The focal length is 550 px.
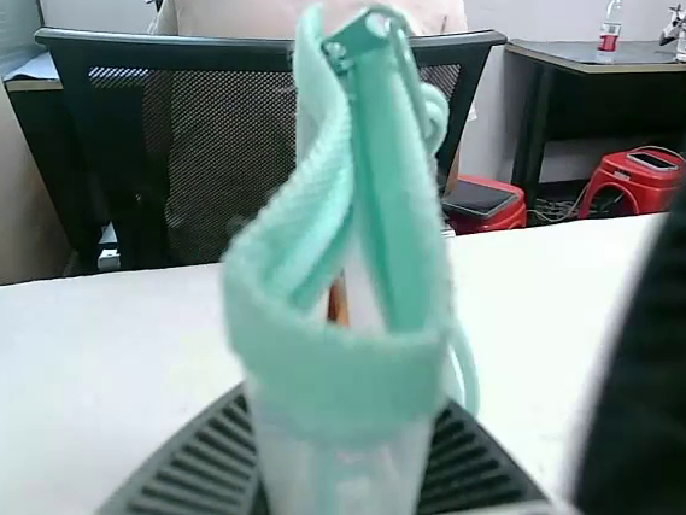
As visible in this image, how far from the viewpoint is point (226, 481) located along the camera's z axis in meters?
0.120

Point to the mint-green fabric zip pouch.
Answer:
(365,238)

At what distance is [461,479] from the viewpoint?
12.7 centimetres

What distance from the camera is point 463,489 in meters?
0.125

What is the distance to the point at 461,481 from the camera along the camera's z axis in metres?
0.127
